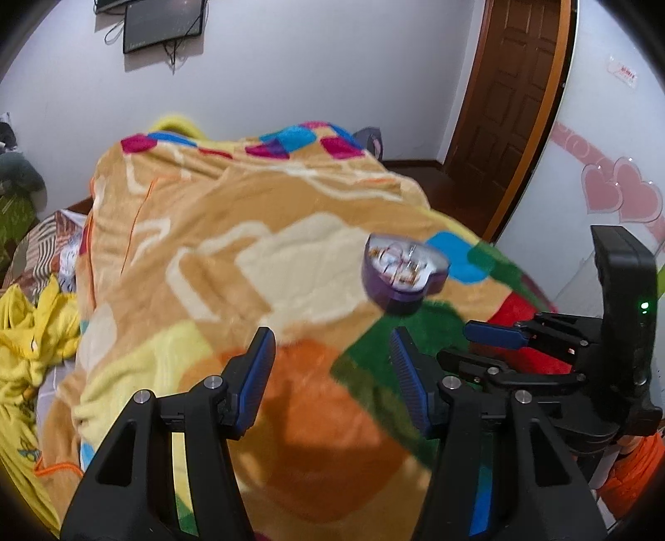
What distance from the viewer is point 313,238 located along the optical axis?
1.056 ft

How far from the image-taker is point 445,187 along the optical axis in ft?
6.04

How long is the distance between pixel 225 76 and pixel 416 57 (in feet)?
4.05

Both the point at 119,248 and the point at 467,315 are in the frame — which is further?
the point at 119,248

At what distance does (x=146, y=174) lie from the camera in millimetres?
417

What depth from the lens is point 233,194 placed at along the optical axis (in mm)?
330

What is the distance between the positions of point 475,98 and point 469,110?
0.392ft

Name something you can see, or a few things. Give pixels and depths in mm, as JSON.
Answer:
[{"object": "purple heart-shaped jewelry box", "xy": [405, 273], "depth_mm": 260}, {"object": "brown door", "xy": [511, 83], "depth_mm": 1100}, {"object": "colourful blanket", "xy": [216, 233], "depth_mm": 297}]

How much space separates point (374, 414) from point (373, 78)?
171.0 centimetres

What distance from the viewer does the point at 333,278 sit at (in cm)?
27.9

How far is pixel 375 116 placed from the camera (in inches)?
58.54

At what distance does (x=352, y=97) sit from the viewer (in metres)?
1.32

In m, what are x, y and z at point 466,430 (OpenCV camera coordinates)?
(0.036, 0.044, 0.053)

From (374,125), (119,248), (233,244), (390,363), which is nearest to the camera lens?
(390,363)

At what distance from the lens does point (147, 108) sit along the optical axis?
32.61 inches

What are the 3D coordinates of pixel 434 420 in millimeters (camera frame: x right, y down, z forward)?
(31, 46, 63)

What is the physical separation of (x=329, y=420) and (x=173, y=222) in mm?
362

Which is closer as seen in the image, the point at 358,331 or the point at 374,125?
the point at 358,331
